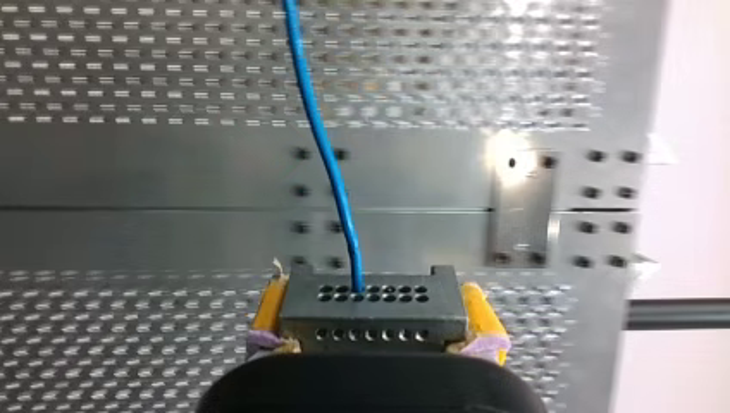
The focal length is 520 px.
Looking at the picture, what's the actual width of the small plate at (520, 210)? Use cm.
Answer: About 5.0cm.
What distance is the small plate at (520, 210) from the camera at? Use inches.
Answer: About 17.1in.
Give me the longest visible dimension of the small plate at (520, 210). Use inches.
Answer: About 4.5in.
